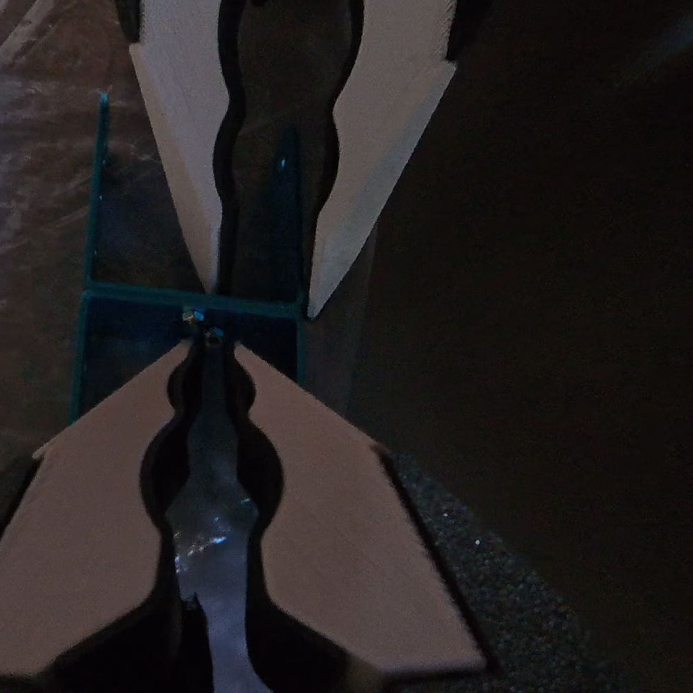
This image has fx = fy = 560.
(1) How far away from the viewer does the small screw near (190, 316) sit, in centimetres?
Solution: 13.6
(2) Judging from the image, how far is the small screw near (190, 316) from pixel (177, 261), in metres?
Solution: 0.036
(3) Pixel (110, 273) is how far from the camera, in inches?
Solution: 6.1
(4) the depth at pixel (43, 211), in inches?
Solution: 6.1
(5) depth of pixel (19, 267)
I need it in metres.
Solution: 0.146
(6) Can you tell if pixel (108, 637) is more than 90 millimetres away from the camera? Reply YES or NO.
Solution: NO
